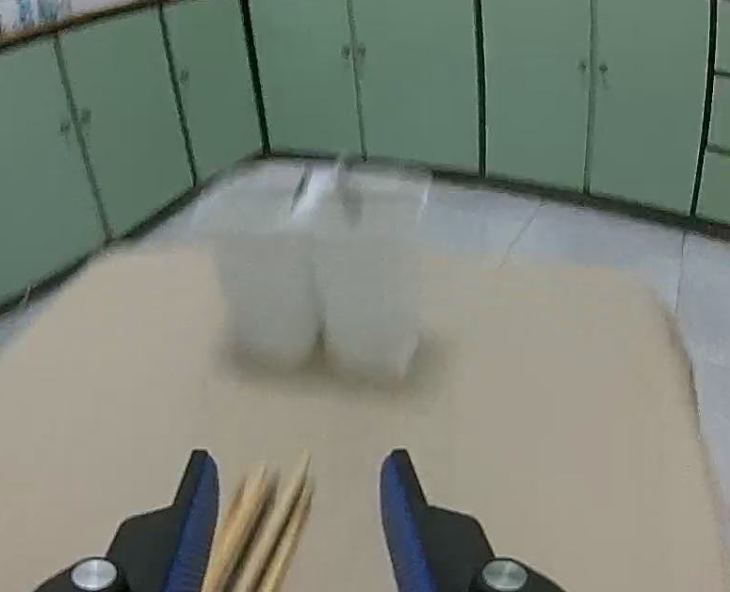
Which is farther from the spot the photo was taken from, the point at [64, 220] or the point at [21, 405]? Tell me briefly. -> The more distant is the point at [64, 220].
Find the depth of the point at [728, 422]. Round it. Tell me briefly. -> That's 1.0 m.
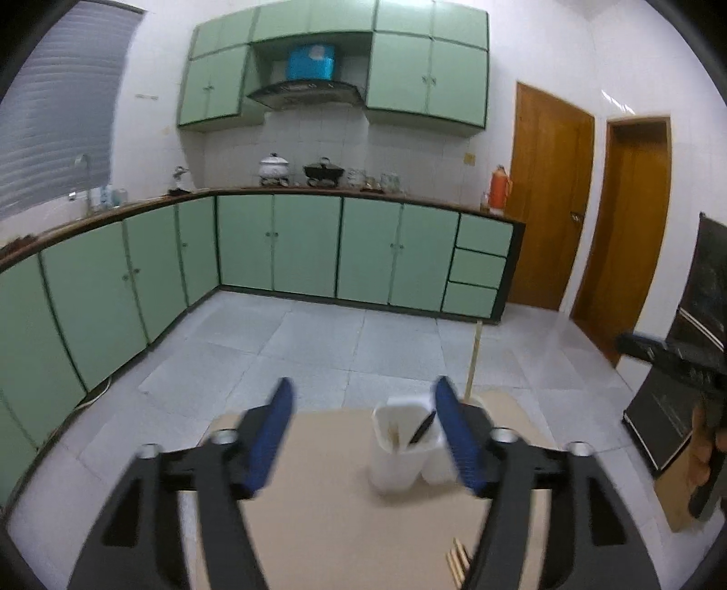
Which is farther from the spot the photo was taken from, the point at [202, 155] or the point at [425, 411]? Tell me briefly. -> The more distant is the point at [202, 155].
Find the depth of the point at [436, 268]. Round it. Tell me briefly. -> That's 1.7 m.
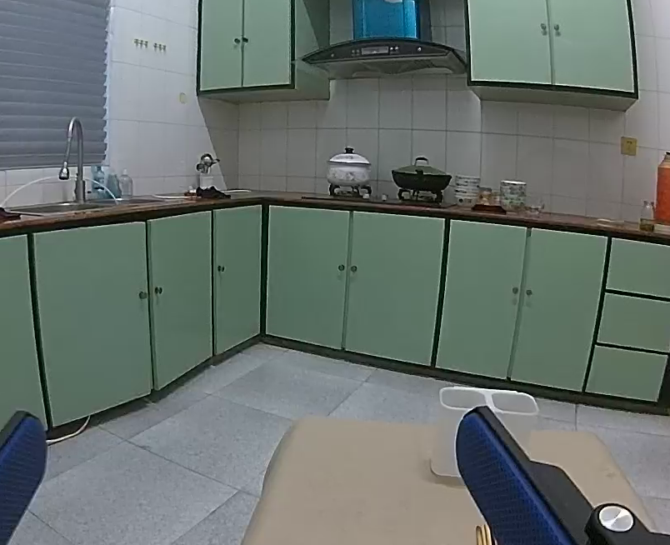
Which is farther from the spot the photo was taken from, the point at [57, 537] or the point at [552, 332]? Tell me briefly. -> The more distant is the point at [552, 332].
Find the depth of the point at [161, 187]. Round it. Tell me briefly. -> That's 2.6 m.
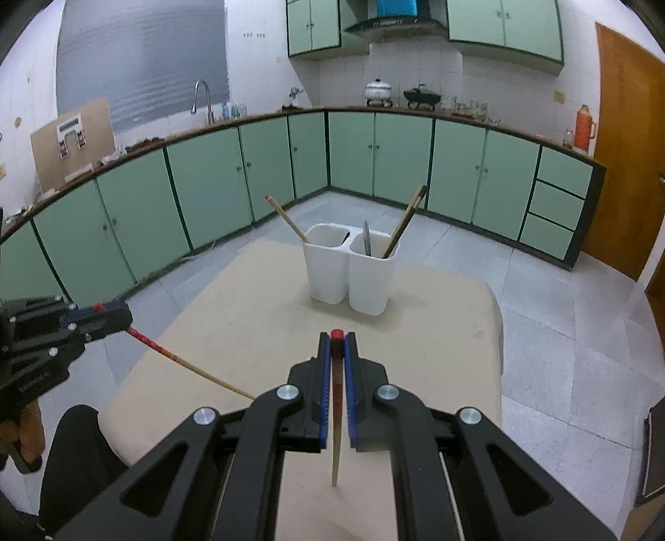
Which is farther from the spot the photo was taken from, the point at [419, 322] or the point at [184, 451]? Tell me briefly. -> The more distant is the point at [419, 322].
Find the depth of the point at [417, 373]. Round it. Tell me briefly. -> That's 0.4 m.
